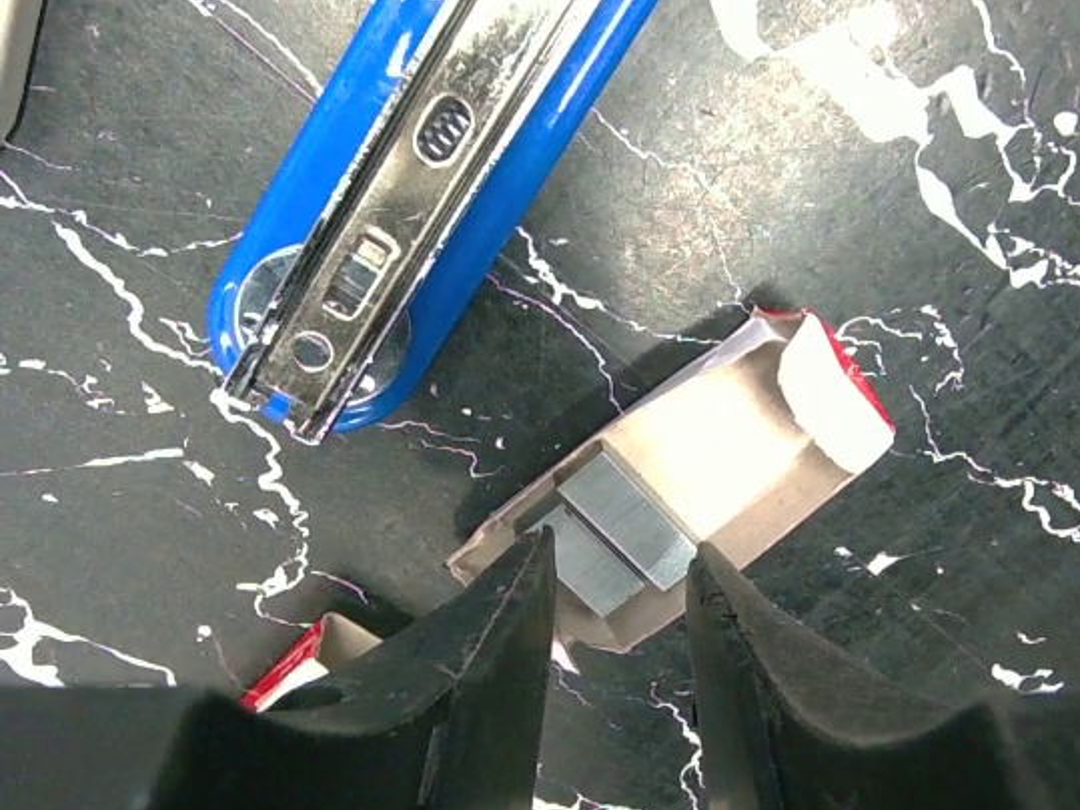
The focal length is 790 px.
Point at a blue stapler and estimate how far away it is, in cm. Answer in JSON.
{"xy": [473, 69], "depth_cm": 10.3}
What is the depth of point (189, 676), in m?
0.17
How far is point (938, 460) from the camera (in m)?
0.17
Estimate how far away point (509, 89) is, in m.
0.10
